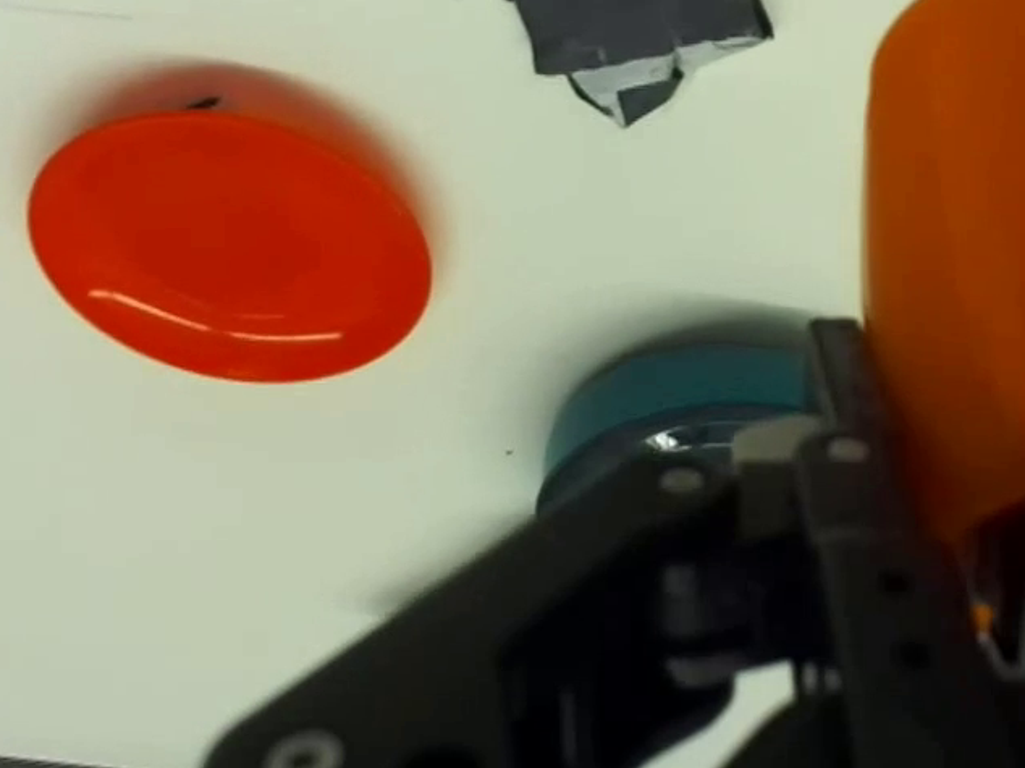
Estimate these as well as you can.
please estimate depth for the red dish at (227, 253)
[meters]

0.298 meters

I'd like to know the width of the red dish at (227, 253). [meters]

0.095 meters

